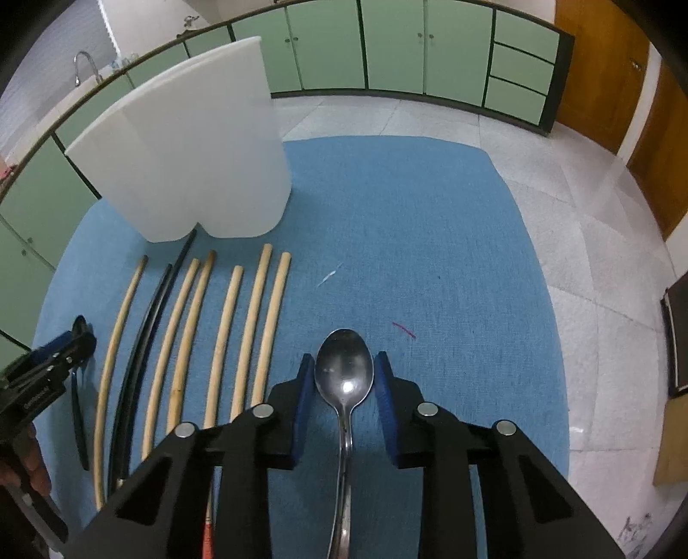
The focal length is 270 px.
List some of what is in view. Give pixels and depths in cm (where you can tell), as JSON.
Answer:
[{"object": "mat", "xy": [409, 241], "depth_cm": 16.0}, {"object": "tiled floor", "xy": [581, 215]}, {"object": "silver spoon", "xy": [344, 374], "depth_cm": 11.8}]

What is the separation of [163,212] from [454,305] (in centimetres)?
20.4

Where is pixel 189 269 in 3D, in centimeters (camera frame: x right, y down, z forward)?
(-10.8, -1.6, 16.2)

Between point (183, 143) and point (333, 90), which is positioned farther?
point (333, 90)

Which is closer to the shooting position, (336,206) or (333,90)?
(336,206)

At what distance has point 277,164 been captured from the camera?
147 millimetres

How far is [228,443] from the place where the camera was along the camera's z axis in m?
0.06

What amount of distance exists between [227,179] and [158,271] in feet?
0.36

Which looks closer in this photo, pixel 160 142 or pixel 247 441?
pixel 247 441

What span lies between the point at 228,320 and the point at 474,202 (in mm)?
187

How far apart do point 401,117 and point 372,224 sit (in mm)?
1366

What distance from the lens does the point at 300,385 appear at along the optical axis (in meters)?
0.09

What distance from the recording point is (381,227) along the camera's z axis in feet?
0.55

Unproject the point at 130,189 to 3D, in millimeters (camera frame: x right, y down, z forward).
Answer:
(-142, -69, 123)

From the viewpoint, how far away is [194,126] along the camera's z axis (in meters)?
0.09

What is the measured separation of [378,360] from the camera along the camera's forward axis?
4.39 inches

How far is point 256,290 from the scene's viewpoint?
15.0cm

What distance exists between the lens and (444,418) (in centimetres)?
7.0
